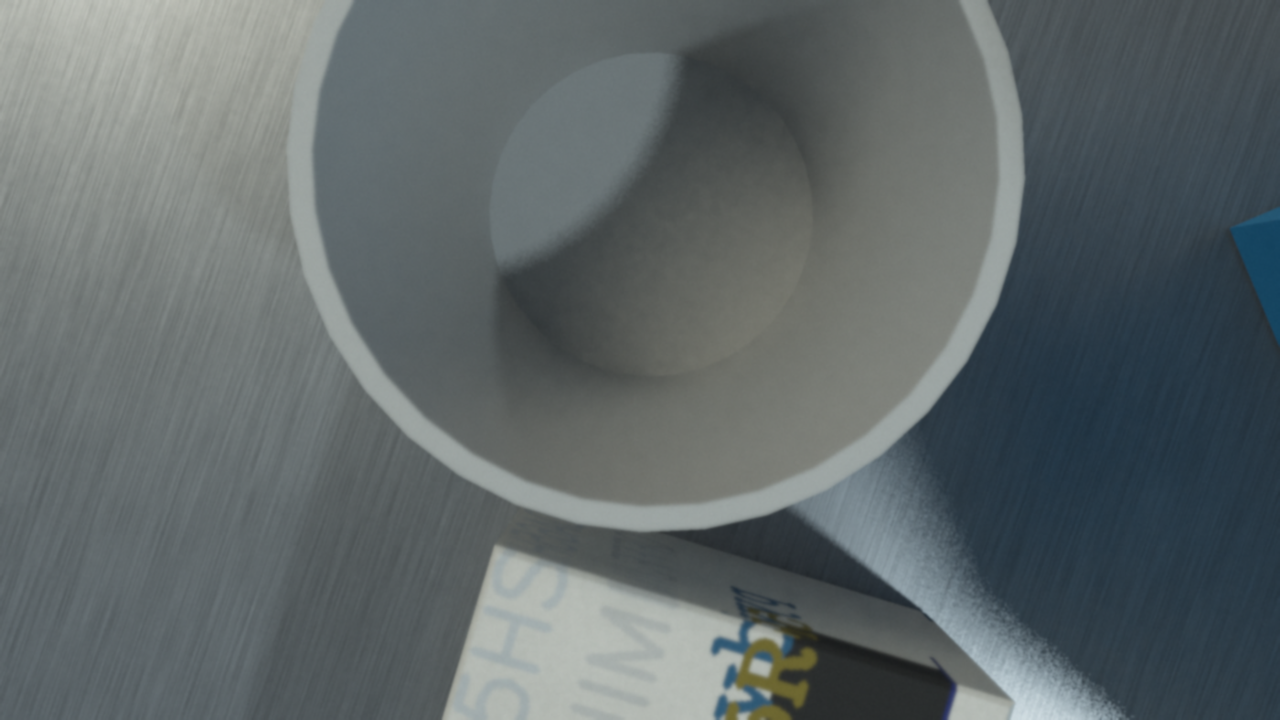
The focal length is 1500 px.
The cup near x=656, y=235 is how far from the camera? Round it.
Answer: 0.26 m
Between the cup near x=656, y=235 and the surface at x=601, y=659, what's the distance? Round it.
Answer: 0.09 m
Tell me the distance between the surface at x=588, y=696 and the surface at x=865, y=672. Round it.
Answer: 0.04 m
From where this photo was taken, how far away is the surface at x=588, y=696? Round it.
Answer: 0.20 m
